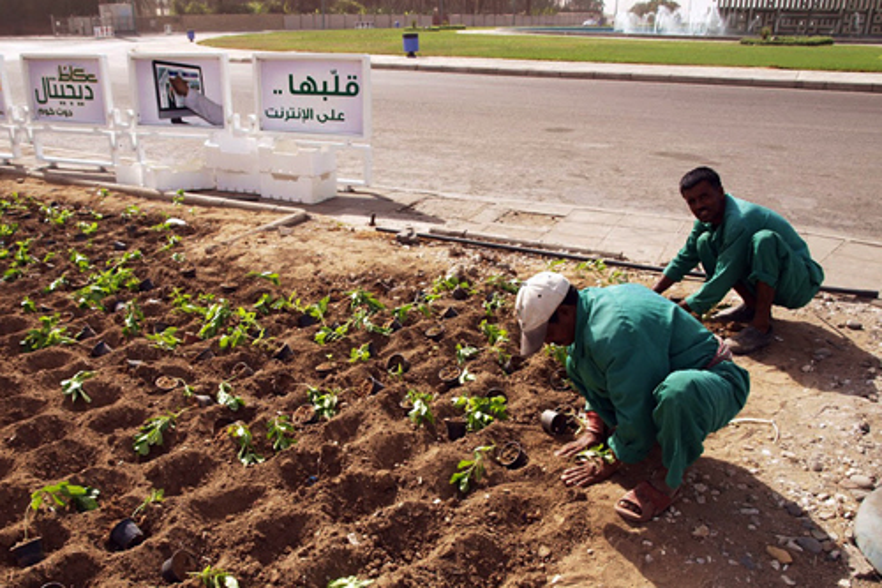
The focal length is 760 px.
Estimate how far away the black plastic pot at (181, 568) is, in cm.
302.1
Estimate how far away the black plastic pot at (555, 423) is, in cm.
396.5
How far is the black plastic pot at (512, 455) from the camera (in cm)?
375.2
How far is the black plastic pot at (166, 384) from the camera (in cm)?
436.7
